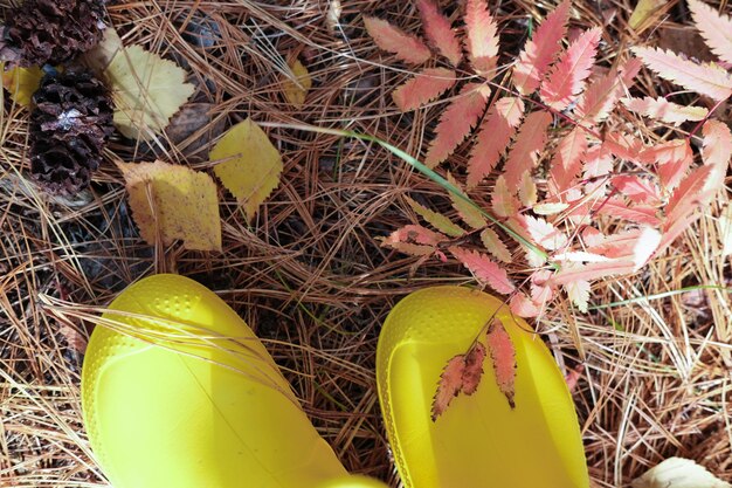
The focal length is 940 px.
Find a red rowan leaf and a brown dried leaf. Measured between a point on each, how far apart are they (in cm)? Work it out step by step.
Red rowan leaf: pixel (494, 137), depth ≈ 38.5 cm
Brown dried leaf: pixel (474, 369), depth ≈ 39.8 cm
Difference across the image ≈ 9.7 cm
Depth difference = 39.8 - 38.5 = 1.3 cm
Straight-line distance = √(difference across the image² + depth difference²) = √(9.7² + 1.3²) = 9.8 cm
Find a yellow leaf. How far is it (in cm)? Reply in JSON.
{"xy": [173, 204], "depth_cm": 42.3}
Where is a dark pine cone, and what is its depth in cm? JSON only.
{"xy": [68, 130], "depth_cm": 40.3}
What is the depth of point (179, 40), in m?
0.426
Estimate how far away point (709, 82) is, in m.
0.366
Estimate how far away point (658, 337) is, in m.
0.441
